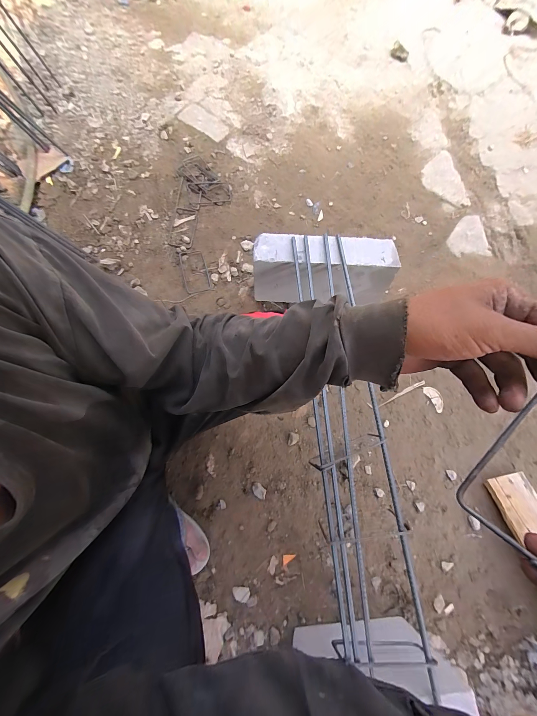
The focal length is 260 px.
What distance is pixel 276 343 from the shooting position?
0.835 ft

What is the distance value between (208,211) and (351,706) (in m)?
1.064

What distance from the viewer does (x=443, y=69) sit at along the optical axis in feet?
3.855

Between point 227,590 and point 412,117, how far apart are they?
1.782m

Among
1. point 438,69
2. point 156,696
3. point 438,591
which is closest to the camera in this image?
point 156,696

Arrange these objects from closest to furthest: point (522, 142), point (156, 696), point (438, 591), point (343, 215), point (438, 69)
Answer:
1. point (156, 696)
2. point (438, 591)
3. point (343, 215)
4. point (522, 142)
5. point (438, 69)

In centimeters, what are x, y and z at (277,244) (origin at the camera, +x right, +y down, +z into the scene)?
(2.0, -26.6, 61.9)

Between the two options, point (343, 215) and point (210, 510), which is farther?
point (343, 215)

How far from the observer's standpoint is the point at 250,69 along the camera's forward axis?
1.150 metres

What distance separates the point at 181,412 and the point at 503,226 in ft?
4.042

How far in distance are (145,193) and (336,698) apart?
3.936 feet

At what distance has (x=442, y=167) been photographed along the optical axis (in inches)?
40.41

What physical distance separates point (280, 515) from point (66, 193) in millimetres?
1216

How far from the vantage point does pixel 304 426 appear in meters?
0.699

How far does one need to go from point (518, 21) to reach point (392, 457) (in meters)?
2.218

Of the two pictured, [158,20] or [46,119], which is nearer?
[46,119]

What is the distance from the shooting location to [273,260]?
615 millimetres

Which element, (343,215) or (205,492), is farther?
(343,215)

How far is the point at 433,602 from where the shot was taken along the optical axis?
58.7 cm

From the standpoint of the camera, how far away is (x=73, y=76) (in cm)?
102.4

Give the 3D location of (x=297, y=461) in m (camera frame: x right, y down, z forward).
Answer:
(0.074, 0.262, 0.673)

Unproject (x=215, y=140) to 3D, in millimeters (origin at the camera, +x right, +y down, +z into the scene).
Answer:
(-203, -832, 1012)

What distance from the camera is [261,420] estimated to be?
2.296 ft
